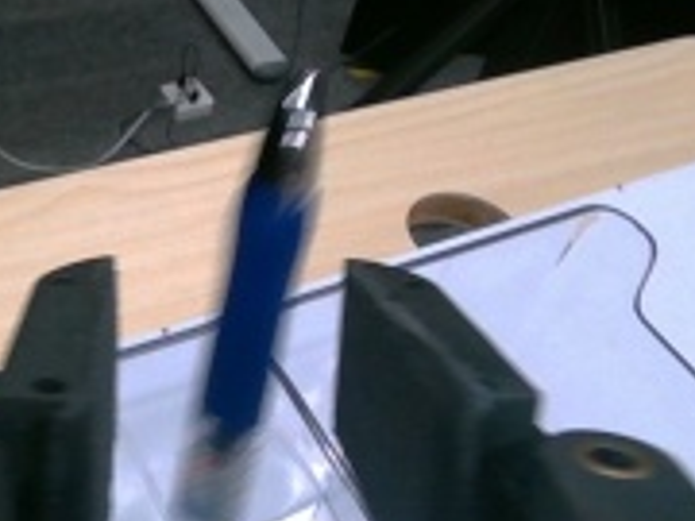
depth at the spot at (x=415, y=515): 8.8 cm
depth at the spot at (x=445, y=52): 137.0 cm
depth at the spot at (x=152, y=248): 31.1 cm
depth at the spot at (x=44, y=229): 30.5 cm
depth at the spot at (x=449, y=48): 137.0 cm
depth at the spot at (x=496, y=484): 8.3 cm
